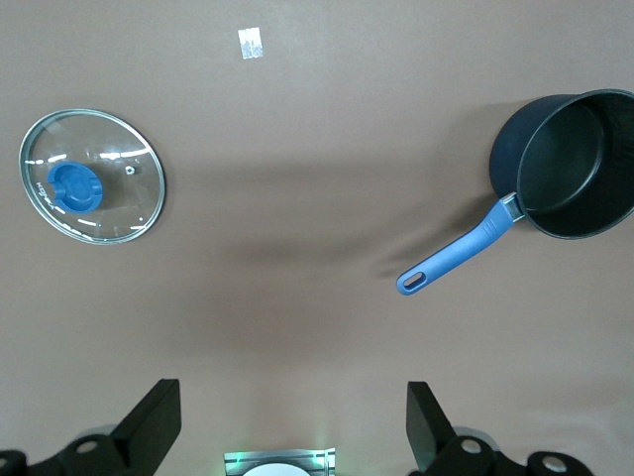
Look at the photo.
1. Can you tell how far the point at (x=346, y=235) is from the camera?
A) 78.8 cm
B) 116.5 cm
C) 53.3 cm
C) 53.3 cm
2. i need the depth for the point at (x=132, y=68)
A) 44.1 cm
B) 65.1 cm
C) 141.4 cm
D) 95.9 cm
A) 44.1 cm
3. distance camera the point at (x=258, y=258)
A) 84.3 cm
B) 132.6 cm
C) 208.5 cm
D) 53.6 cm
D) 53.6 cm
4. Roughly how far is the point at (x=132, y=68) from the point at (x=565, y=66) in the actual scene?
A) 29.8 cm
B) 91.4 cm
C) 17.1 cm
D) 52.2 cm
D) 52.2 cm
